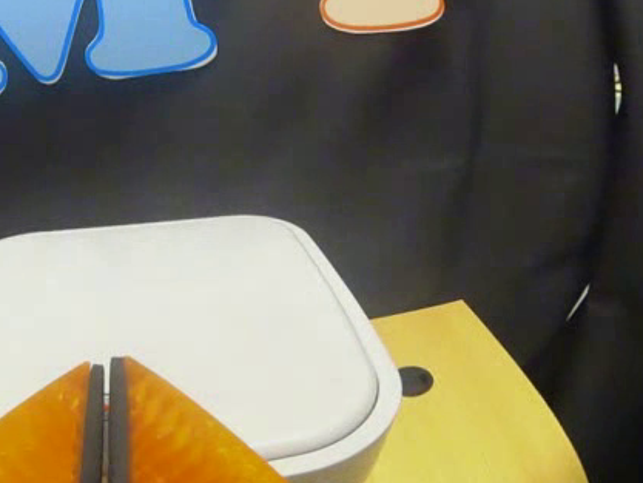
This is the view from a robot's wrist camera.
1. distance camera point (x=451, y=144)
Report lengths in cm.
About 61.1 centimeters
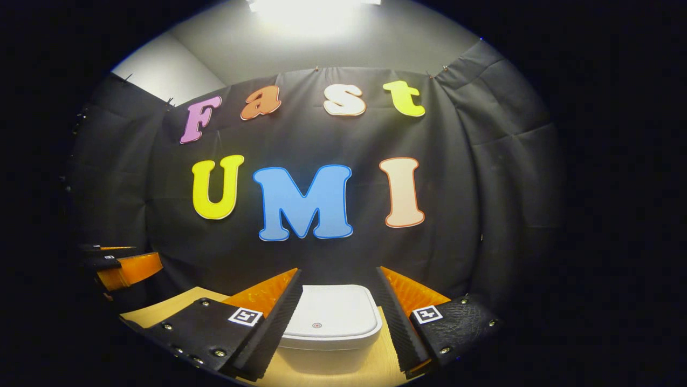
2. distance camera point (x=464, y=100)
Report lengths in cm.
About 64.1 centimeters
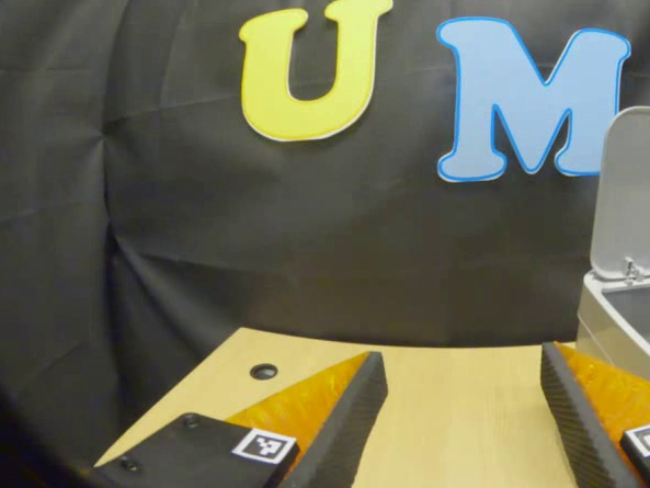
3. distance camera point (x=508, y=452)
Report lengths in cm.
About 37.9 centimeters
